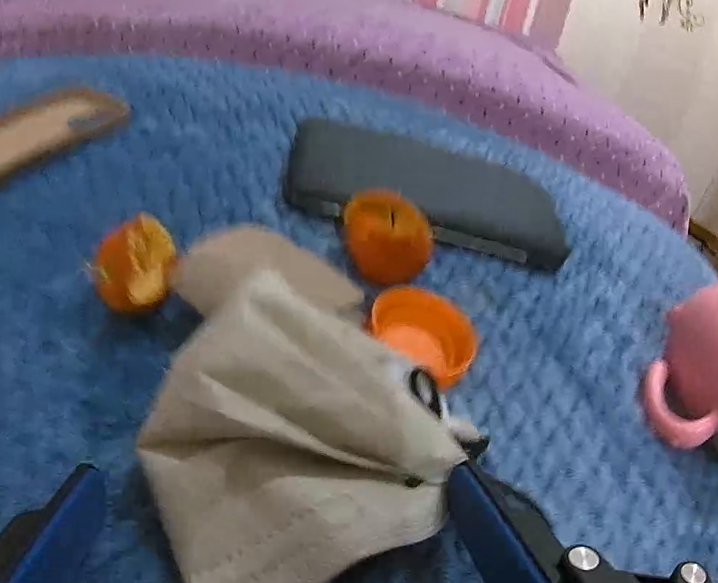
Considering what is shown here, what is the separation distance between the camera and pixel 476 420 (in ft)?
0.488

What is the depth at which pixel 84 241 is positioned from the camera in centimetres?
15.9

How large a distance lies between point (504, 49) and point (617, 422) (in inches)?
47.13

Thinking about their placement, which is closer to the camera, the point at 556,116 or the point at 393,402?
the point at 393,402

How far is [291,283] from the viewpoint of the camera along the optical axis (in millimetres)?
142

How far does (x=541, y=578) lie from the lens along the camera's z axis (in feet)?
0.212

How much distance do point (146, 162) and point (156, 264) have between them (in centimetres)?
9.3

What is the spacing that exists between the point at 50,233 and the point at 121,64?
0.704 feet

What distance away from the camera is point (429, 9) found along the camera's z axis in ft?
5.183

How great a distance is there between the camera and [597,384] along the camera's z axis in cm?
17.8

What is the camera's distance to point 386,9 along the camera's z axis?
1.138m

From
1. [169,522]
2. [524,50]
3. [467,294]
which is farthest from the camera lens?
[524,50]

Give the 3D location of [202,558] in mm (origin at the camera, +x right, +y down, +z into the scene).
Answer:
(-35, 62, 87)

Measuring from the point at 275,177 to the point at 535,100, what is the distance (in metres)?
0.736

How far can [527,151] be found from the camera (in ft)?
1.044

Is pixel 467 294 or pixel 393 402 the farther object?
pixel 467 294

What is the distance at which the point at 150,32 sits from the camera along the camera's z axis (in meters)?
0.736

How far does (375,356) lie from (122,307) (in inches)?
3.36

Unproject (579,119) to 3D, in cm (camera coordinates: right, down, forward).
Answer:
(44.6, -34.1, 76.5)

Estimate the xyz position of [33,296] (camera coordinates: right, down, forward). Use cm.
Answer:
(-11.7, -0.1, 13.3)

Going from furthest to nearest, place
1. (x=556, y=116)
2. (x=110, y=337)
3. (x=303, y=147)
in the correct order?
(x=556, y=116), (x=303, y=147), (x=110, y=337)

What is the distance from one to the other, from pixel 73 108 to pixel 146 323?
0.192 meters
